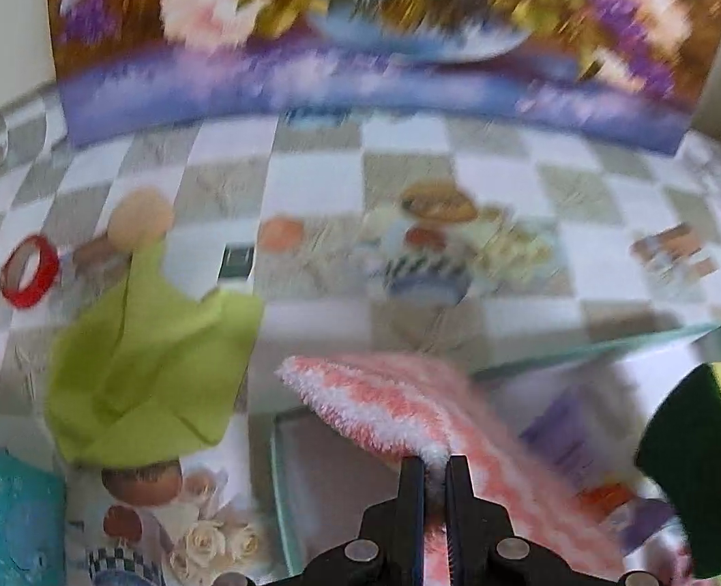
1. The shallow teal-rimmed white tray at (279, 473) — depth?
about 166 millimeters
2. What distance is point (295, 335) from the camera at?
about 226 millimeters
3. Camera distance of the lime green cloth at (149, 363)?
about 208 millimeters
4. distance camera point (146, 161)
about 298 millimeters
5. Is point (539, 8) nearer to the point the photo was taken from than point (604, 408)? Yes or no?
no
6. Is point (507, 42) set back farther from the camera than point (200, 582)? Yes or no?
yes
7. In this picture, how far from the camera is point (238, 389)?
about 210 millimeters
